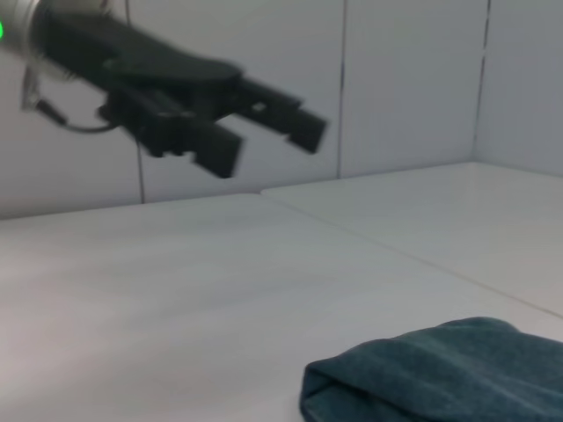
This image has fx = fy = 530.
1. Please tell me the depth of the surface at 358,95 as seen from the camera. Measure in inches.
The camera is 38.4 inches from the surface at 358,95.
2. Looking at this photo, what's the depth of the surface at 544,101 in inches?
The depth is 41.7 inches.
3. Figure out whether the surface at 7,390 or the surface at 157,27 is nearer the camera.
The surface at 7,390 is nearer the lens.
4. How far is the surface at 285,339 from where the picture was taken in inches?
It's roughly 17.1 inches from the lens.
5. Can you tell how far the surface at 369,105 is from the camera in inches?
It's roughly 39.2 inches from the lens.
